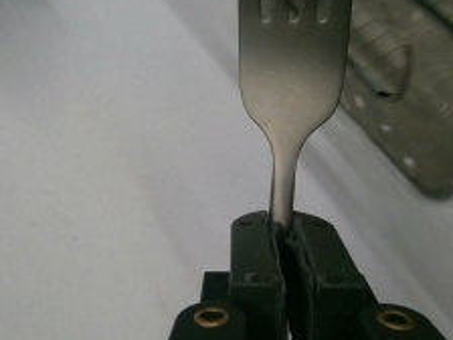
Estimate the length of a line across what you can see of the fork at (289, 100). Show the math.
Physical span ≈ 2.1 cm
Opposite edges: (243, 100), (336, 100)
Apparent span = 336 - 243 = 93 px
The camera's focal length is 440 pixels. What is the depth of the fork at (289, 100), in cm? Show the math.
Distance = focal length × physical span / apparent span = 440 × 2.1 / 93 = 9.9 cm
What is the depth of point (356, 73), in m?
0.169
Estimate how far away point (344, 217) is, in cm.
17.9
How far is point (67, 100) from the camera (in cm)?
21.9
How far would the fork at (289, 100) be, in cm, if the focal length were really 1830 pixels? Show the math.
Distance = focal length × physical span / apparent span = 1830 × 2.1 / 93 = 41.3 cm
